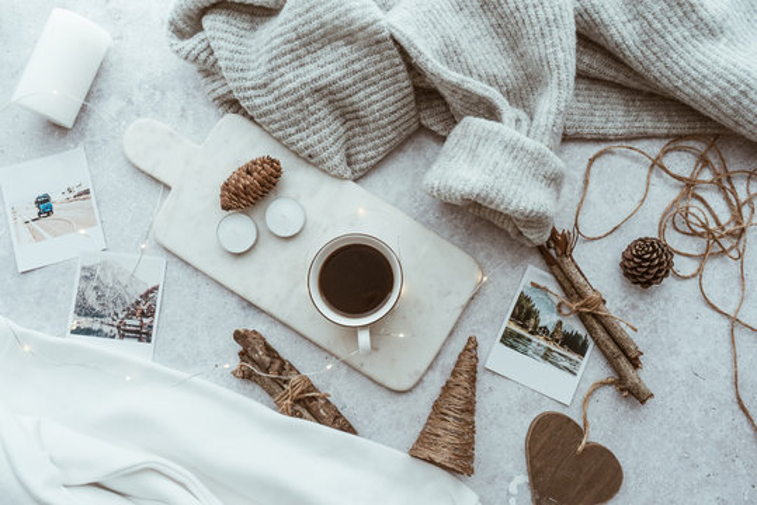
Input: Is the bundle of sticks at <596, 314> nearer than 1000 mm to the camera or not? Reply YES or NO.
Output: YES
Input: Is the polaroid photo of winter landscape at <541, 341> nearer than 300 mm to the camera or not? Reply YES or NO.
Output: NO
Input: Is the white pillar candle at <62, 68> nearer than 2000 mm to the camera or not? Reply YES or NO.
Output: YES
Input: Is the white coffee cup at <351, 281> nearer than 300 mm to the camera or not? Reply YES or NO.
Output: NO
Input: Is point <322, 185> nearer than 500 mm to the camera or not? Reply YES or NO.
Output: NO
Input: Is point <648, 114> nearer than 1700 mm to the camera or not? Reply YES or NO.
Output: YES
